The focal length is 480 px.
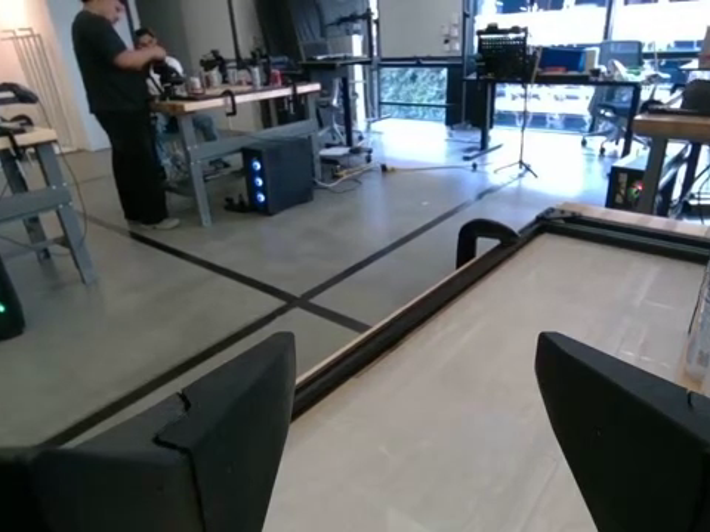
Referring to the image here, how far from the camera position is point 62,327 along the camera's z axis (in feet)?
7.18

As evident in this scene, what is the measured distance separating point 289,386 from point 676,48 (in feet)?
13.75

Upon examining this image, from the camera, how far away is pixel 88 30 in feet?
8.20

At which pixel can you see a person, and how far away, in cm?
(116, 104), 265.7 cm

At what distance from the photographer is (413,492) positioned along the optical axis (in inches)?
14.53

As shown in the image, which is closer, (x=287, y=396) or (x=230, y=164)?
(x=287, y=396)

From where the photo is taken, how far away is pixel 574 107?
3924mm

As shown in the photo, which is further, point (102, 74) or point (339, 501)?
point (102, 74)

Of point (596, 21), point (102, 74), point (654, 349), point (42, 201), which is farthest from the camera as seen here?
point (596, 21)

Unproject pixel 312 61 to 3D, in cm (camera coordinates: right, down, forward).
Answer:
(-29.6, -145.0, 340.9)

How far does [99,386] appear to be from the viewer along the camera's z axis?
1773 millimetres

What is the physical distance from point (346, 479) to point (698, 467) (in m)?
0.36

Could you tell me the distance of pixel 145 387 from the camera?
1.73 m

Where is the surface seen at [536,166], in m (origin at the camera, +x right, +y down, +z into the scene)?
(1.516, -0.834, 3.950)

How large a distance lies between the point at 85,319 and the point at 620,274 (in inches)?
89.32

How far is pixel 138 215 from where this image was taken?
3.17 m

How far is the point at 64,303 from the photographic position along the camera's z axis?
240.4 cm

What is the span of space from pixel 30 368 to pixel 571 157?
13.326 feet
